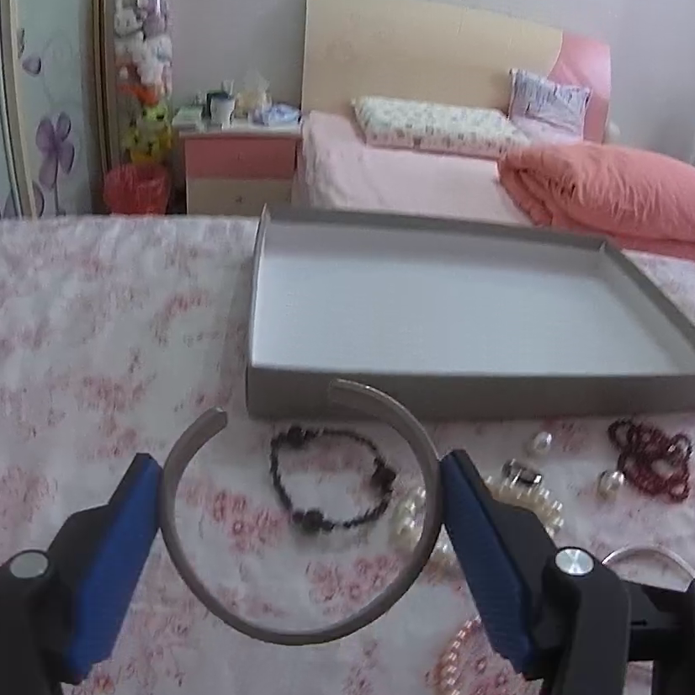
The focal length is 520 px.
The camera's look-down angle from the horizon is 37 deg.
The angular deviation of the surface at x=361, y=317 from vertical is 89 deg.
